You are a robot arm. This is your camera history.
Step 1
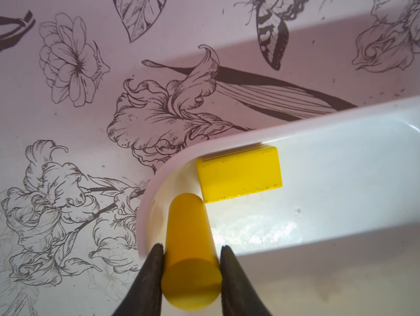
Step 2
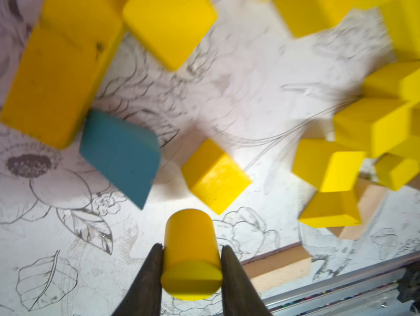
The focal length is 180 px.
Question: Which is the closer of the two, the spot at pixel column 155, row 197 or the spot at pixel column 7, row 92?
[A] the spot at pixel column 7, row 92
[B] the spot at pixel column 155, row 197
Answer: [A]

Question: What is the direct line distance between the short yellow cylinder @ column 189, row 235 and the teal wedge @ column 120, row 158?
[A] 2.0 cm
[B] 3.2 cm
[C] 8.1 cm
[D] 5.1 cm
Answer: [D]

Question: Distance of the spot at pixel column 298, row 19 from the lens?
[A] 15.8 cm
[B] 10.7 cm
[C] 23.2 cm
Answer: [B]

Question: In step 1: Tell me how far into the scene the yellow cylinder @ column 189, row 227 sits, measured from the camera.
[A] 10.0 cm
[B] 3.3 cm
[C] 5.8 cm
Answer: [A]

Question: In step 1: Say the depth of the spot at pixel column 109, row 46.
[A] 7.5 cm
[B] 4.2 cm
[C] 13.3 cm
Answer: [C]

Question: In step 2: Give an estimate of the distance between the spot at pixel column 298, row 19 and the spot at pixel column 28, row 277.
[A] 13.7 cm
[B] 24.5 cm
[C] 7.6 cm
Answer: [B]

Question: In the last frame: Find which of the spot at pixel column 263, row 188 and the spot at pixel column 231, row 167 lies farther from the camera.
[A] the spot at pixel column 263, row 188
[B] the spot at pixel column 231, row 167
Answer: [A]

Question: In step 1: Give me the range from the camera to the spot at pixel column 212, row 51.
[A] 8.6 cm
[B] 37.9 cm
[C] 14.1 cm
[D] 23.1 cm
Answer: [C]

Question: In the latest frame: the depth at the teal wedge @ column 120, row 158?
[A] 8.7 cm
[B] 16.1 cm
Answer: [A]

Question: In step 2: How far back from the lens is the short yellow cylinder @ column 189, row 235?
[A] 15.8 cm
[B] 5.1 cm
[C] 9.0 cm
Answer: [C]

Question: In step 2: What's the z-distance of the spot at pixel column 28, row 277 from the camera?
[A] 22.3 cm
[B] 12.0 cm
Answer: [B]

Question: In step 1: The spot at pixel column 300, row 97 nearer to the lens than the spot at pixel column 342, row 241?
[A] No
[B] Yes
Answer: [B]

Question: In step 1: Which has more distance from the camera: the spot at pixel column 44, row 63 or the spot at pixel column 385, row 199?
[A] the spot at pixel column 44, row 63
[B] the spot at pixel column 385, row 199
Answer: [B]

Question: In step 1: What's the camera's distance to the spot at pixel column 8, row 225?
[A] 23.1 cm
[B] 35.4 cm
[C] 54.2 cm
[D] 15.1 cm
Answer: [D]

